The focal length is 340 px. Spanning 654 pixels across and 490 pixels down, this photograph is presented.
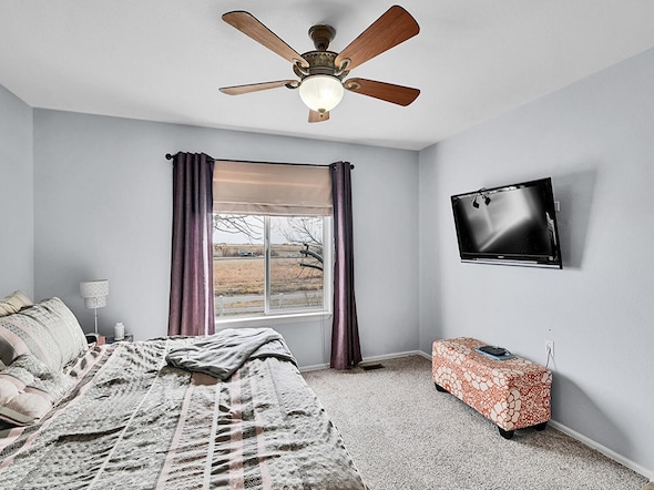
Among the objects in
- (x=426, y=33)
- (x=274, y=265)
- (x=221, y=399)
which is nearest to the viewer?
(x=221, y=399)

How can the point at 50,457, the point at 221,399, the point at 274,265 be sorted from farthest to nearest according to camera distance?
the point at 274,265, the point at 221,399, the point at 50,457

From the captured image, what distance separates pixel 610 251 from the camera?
7.83 feet

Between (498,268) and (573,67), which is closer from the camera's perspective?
(573,67)

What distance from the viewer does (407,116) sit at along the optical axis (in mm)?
3266

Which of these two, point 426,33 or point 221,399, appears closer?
point 221,399

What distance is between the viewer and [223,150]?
11.9ft

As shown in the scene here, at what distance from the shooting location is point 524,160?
3010 mm

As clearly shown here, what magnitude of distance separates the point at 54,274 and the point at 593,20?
4.34 meters

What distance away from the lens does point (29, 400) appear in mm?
1454

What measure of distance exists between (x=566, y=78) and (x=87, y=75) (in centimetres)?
347

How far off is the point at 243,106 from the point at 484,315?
3.04 meters

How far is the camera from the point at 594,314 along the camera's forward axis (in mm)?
2471

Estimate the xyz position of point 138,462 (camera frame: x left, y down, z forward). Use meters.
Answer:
(0.64, 0.74, 1.16)

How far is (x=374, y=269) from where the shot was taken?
427 cm

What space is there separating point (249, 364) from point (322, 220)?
240 centimetres

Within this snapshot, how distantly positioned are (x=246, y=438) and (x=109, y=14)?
7.14 feet

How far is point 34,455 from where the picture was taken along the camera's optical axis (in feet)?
3.96

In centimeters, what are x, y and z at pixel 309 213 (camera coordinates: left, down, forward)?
(20, -36, 396)

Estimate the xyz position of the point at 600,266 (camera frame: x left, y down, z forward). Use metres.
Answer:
(-1.92, 0.15, 2.44)

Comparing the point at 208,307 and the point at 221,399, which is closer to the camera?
the point at 221,399

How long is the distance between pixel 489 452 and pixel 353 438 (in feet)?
3.12

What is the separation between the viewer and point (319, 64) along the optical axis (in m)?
1.87
